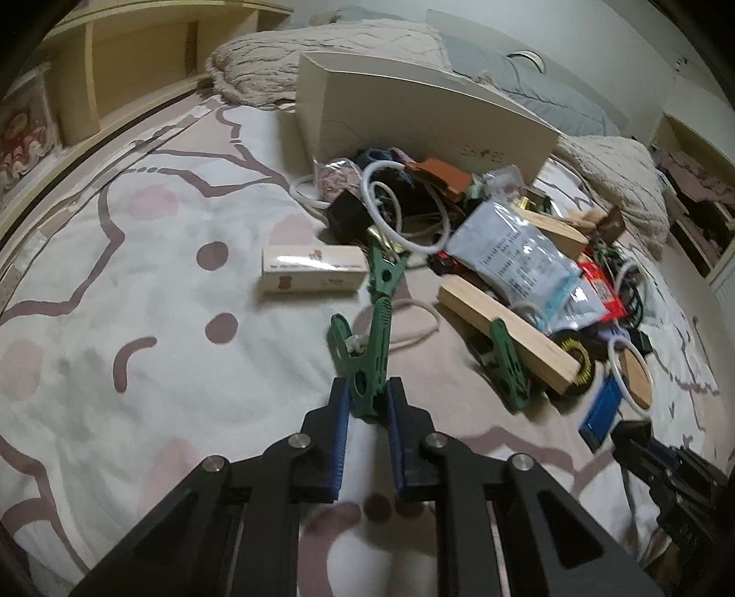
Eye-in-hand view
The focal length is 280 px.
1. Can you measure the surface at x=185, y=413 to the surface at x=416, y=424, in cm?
Roughly 8.9 centimetres.
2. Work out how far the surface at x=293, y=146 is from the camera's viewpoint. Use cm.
Approximately 27.0 centimetres.
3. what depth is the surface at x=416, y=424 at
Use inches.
Looks like 3.4 inches.
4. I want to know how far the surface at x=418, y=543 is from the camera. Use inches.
The camera is 3.3 inches from the surface at x=418, y=543.
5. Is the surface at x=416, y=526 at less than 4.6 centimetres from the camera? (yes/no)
No.
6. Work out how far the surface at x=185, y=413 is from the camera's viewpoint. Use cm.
That's 9.2 centimetres.
